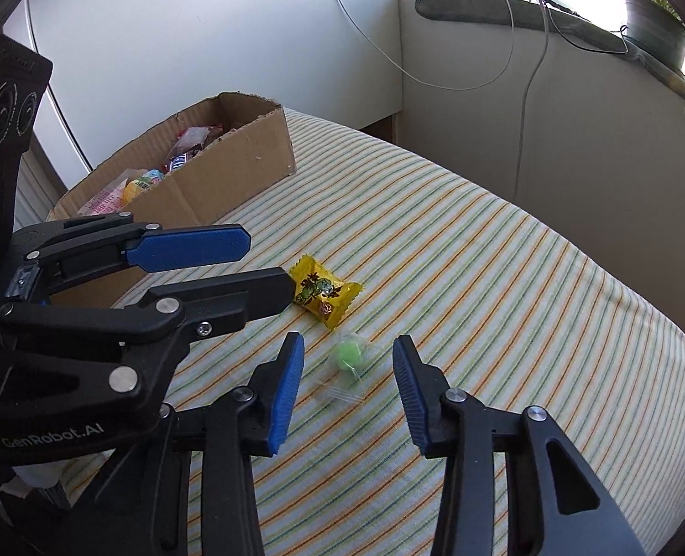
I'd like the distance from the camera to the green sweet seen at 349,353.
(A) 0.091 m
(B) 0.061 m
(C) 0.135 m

C

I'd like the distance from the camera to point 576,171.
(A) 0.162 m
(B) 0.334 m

B

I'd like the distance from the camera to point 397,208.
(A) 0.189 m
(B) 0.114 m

A

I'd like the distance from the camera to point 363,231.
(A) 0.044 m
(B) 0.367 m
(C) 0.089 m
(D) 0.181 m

D

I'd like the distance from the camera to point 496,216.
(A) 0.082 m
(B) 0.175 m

B

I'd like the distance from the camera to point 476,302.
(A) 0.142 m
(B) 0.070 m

A

